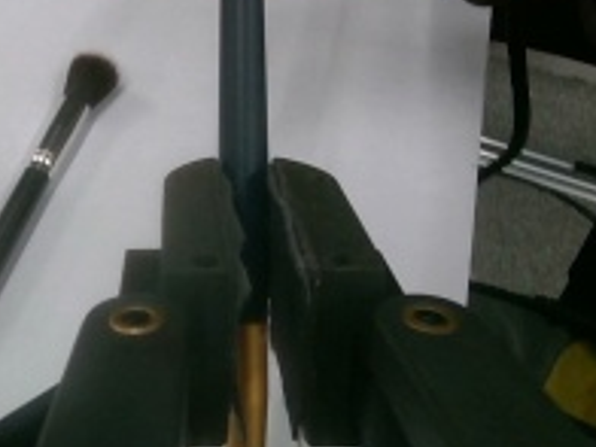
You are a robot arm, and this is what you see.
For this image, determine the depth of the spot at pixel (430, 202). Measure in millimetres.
Close to 325 mm.
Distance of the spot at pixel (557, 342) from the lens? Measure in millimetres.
The camera is 390 mm from the spot at pixel (557, 342).
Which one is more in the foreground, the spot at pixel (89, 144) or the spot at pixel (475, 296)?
The spot at pixel (89, 144) is nearer the lens.
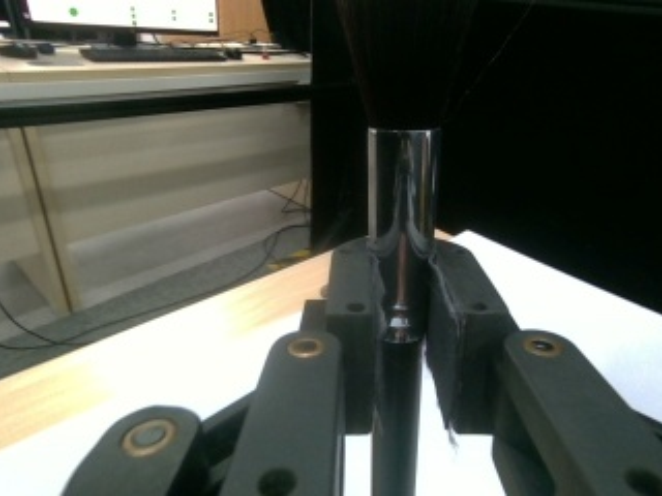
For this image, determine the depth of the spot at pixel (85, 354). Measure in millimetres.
Close to 427 mm.
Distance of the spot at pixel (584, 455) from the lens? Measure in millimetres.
The camera is 48 mm from the spot at pixel (584, 455).
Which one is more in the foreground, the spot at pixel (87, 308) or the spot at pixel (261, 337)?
The spot at pixel (261, 337) is nearer the lens.
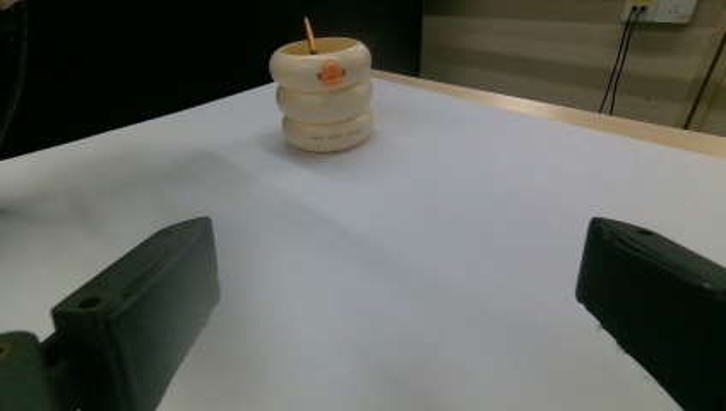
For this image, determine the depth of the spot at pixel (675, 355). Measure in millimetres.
Close to 63 mm.
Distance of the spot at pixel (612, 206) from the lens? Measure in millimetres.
The camera is 276 mm from the spot at pixel (612, 206).
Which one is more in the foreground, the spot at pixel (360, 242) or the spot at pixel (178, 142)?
The spot at pixel (360, 242) is nearer the lens.
